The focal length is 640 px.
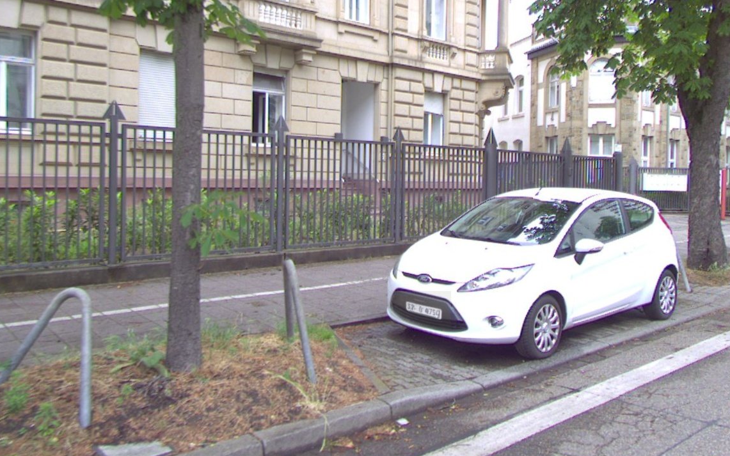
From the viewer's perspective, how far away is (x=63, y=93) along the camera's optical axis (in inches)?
501

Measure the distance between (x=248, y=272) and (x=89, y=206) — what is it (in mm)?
2250

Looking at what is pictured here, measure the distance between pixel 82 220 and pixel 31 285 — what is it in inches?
44.0

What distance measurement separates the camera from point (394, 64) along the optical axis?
1893 centimetres

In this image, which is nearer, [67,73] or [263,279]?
[263,279]

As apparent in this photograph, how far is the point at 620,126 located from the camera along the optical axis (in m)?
29.7

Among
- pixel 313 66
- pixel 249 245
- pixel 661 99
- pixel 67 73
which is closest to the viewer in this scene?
pixel 249 245

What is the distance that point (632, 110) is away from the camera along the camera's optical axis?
29.4 metres

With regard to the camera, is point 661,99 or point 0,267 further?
point 661,99

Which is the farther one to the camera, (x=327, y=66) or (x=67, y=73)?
(x=327, y=66)

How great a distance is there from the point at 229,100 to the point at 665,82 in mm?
9763

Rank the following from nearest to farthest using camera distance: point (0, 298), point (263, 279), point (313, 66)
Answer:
point (0, 298)
point (263, 279)
point (313, 66)

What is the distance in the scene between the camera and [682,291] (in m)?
8.97

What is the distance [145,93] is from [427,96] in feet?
30.5

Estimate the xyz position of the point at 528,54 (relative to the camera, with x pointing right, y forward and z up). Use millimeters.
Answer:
(8997, 34611, 9250)

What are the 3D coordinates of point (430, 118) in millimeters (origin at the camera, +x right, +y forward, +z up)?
(2115, 20514, 3430)

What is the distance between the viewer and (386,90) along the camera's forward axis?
62.2 feet

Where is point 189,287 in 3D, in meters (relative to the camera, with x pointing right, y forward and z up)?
(-2.14, 7.78, -0.69)

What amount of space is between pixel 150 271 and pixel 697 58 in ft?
29.8

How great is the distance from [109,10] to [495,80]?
729 inches

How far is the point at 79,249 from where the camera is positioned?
9681mm

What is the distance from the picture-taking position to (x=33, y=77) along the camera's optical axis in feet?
41.2

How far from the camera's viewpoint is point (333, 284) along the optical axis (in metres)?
8.40
